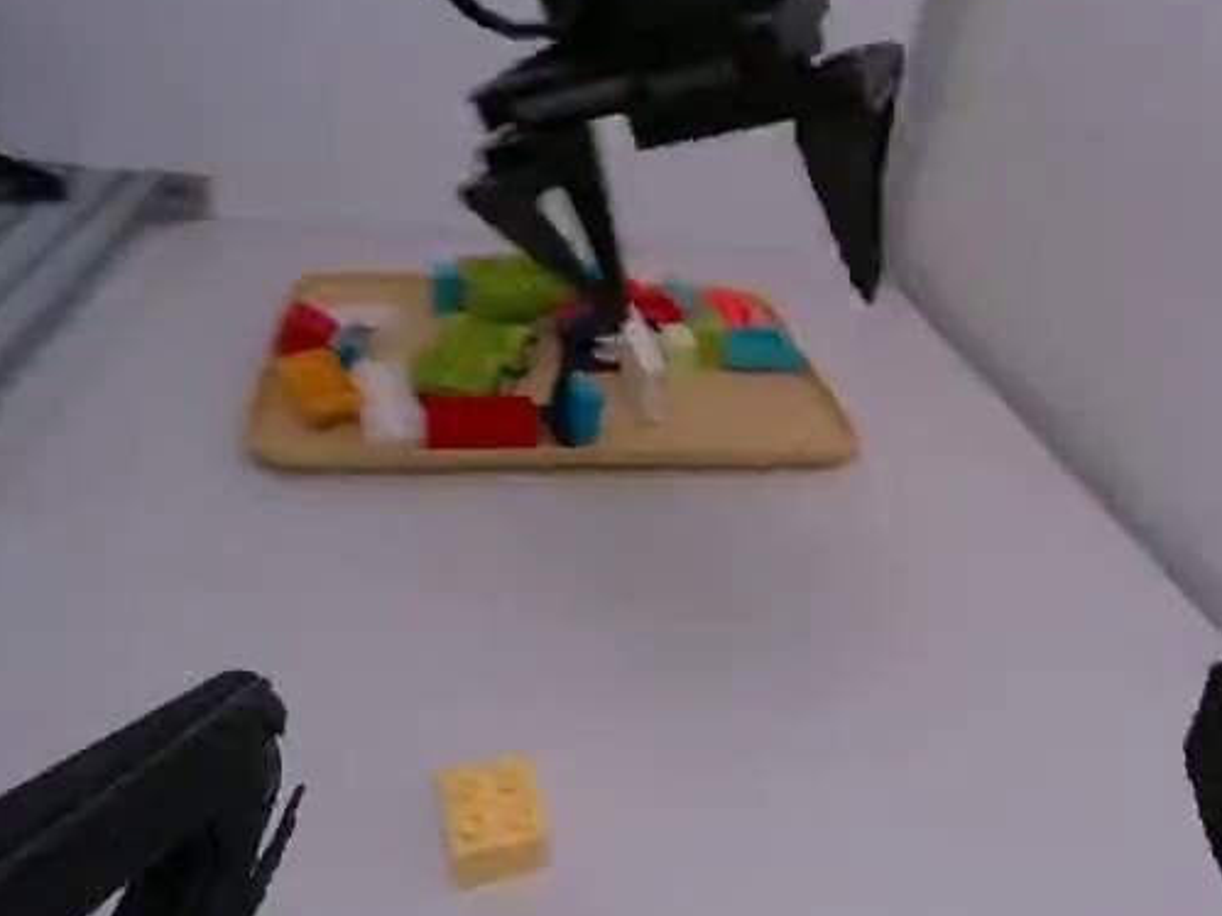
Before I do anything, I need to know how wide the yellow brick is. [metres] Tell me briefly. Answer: Approximately 0.035 meters.
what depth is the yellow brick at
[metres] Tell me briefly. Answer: Somewhere near 0.341 meters.
